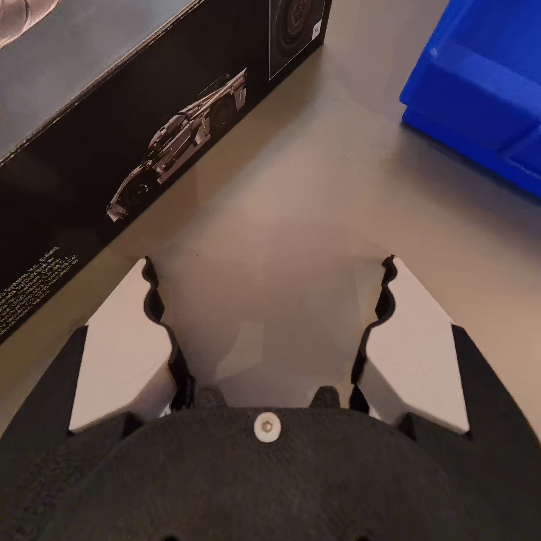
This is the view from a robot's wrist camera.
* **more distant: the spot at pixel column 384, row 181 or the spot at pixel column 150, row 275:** The spot at pixel column 384, row 181.
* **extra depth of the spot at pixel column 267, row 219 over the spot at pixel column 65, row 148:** 2.3 inches.
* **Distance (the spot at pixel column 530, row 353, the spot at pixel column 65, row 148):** 10.1 inches.
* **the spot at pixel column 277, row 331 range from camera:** 5.4 inches.
